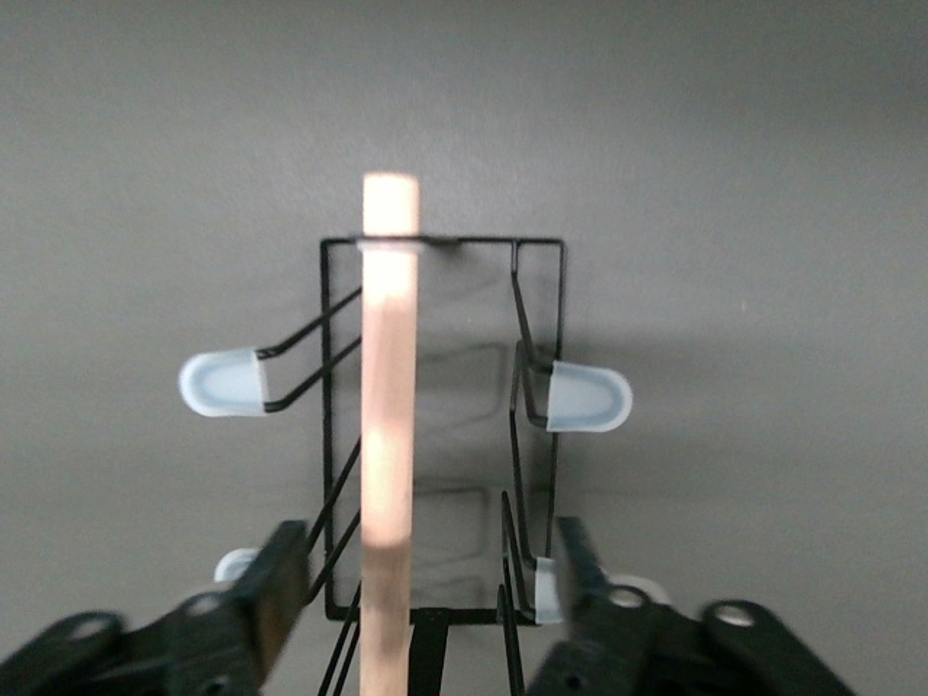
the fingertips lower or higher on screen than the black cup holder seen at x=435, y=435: Lower.
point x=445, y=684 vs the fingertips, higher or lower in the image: Lower.
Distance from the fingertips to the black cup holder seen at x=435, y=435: 0.163 m.
